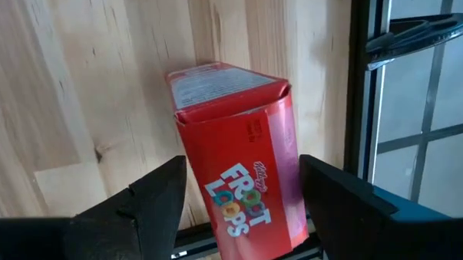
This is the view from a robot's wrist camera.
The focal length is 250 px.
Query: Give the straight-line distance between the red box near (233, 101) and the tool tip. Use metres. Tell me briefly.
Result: I'd put it at 0.037 m.
